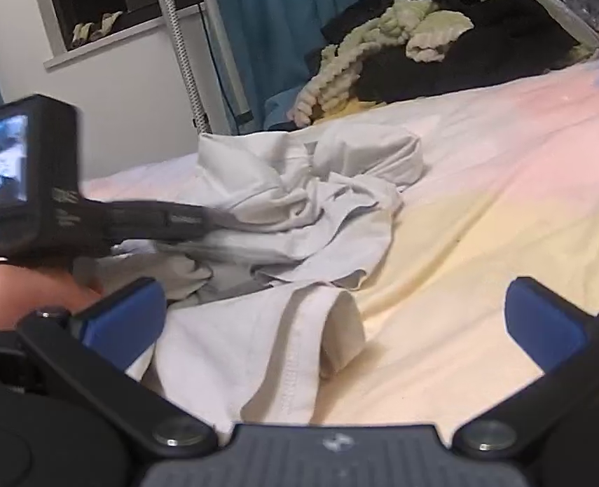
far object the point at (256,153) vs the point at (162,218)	point at (256,153)
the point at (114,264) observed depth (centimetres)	31.9
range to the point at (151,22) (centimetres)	158.0
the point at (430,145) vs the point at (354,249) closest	point at (354,249)
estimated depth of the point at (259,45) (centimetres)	150.5
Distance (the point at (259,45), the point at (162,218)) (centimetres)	132.1
